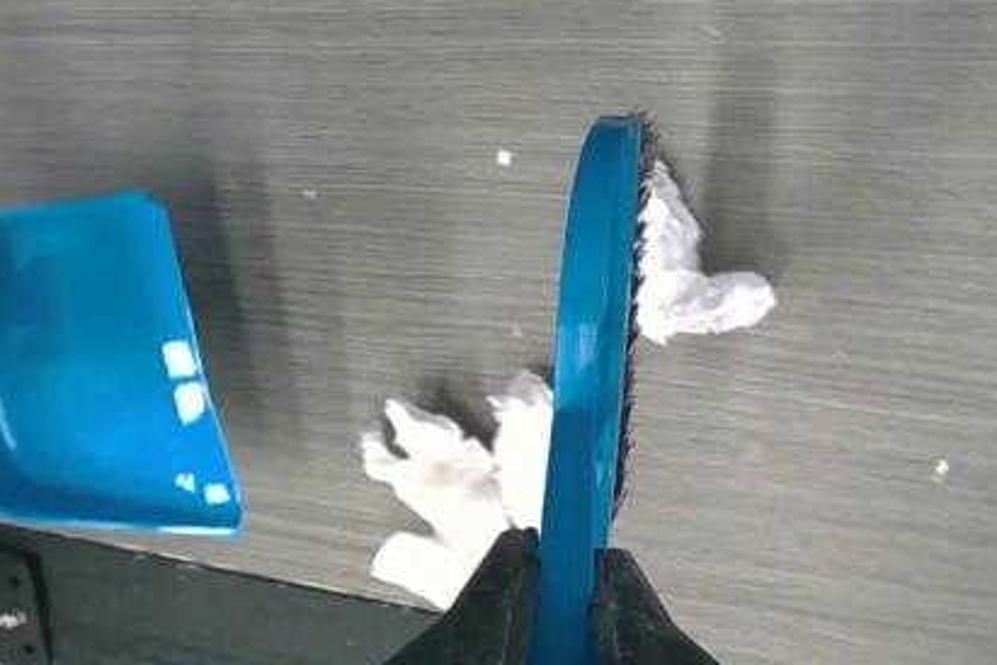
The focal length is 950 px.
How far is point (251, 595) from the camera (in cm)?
43.9
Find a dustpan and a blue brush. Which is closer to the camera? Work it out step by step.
Dustpan: at (49, 360), depth: about 35.7 cm
Blue brush: at (597, 282), depth: about 15.4 cm
Compare the depths: 15.4 < 35.7
Answer: blue brush
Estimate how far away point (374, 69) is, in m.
0.334
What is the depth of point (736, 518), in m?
0.354
